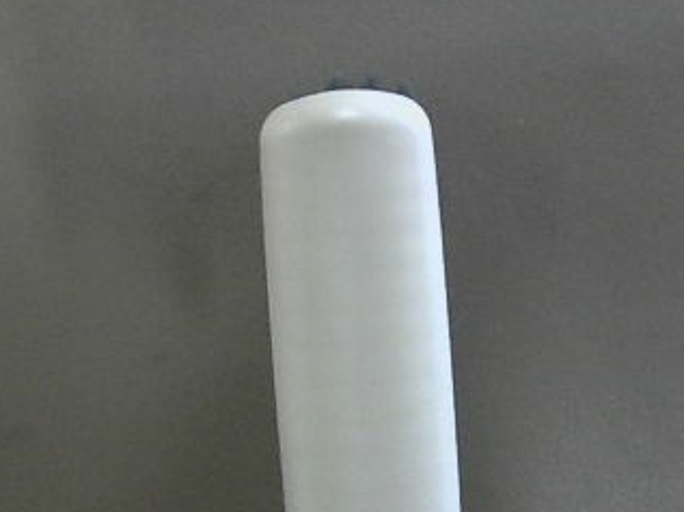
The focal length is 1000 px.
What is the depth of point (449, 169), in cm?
27.8
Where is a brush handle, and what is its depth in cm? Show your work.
Pixel: (350, 193)
Opposite edges: (276, 403), (453, 391)
Size in the image = √((453 - 276)² + (403 - 391)²) = 177 px
Physical size ≈ 4.0 cm
Distance = focal length × physical size / size in the image = 1000 × 4.0 / 177 = 22.6 cm
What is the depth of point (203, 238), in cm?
28.2
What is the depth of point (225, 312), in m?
0.28
